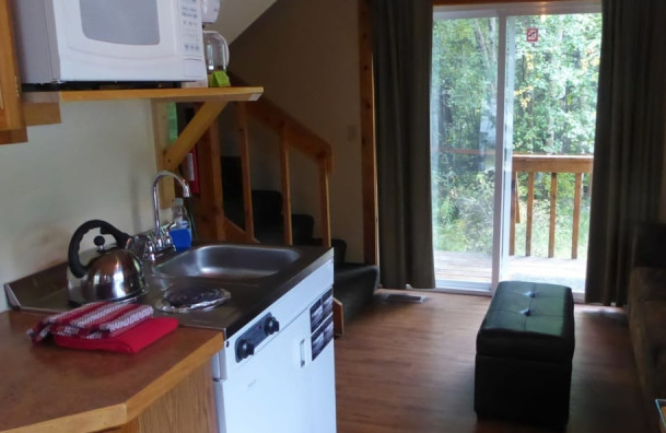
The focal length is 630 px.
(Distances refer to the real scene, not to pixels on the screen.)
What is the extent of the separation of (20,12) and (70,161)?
70 centimetres

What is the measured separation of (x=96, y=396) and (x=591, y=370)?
2.76m

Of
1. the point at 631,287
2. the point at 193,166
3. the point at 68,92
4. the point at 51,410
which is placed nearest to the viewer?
the point at 51,410

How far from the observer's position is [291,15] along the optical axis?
4.54m

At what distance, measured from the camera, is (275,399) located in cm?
182

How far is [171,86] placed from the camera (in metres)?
1.87

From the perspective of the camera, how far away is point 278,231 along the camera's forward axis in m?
4.42

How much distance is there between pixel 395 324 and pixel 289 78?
1934 millimetres

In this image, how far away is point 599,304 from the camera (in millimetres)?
4115

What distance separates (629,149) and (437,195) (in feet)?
4.22

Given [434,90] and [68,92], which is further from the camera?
[434,90]

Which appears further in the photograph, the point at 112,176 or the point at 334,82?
the point at 334,82

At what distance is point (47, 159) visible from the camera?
198 centimetres

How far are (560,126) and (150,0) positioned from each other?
319cm

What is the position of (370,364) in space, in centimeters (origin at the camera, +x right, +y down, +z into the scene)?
(20, 81, 344)

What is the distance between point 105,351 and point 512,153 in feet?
11.3

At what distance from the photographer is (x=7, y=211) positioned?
1833 millimetres

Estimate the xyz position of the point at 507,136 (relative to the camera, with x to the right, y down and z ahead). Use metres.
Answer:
(1.18, -0.54, 4.24)

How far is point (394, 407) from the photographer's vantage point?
2.98 meters

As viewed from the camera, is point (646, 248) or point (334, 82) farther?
point (334, 82)

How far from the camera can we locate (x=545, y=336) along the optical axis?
268 cm

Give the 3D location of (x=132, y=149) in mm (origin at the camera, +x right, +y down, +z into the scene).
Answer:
(-740, -248, 2398)

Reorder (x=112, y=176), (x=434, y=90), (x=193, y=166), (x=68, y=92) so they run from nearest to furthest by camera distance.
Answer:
(x=68, y=92), (x=112, y=176), (x=193, y=166), (x=434, y=90)
